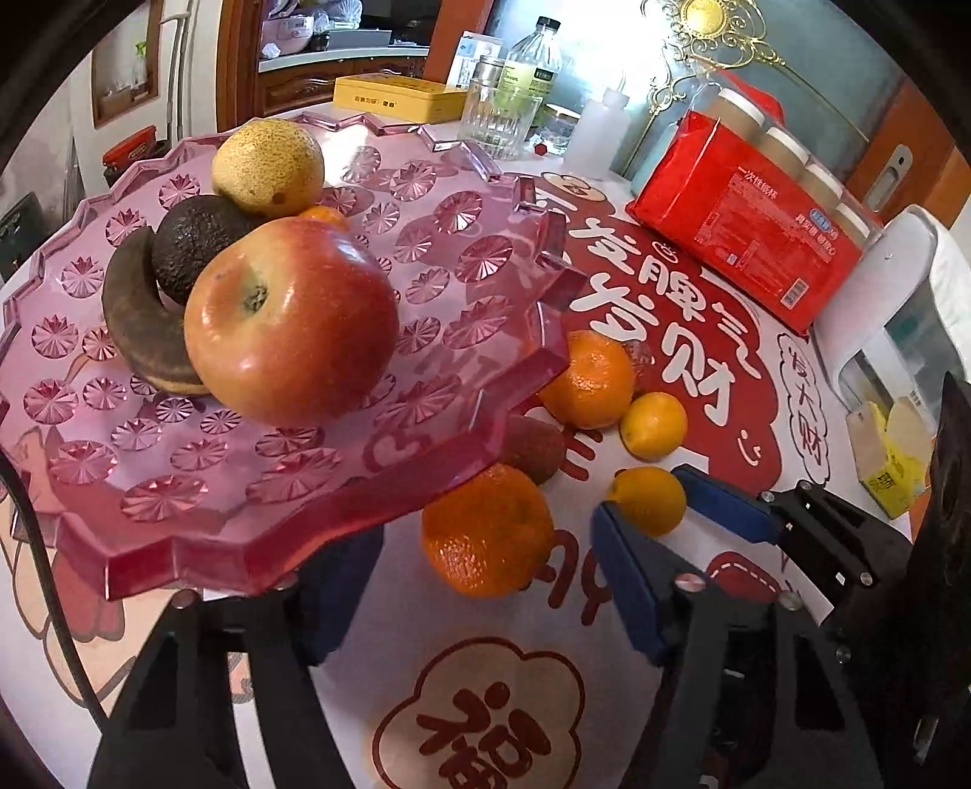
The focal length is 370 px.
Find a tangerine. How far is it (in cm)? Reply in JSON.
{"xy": [485, 528], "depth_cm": 10.7}
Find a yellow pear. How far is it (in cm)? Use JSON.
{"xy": [266, 166], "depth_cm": 12.4}
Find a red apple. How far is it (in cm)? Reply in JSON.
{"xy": [291, 321], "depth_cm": 8.4}
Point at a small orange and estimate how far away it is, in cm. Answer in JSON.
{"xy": [646, 500], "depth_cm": 14.2}
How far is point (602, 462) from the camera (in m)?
0.176
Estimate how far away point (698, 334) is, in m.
0.266
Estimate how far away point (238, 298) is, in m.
0.086
